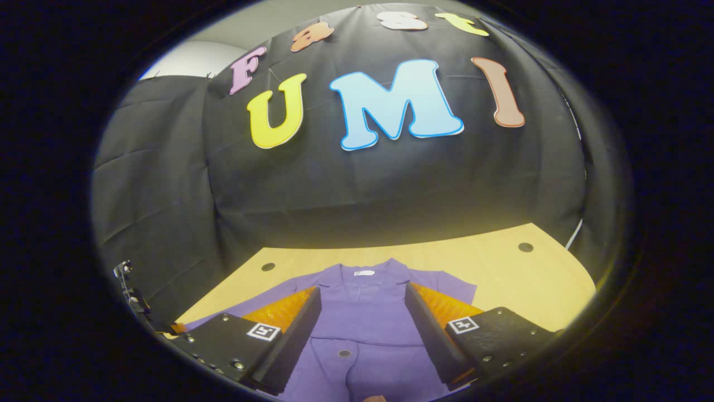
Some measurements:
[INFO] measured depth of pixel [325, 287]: 385 millimetres.
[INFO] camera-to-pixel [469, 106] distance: 361 millimetres.
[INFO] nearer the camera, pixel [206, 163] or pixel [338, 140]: Pixel [338, 140].
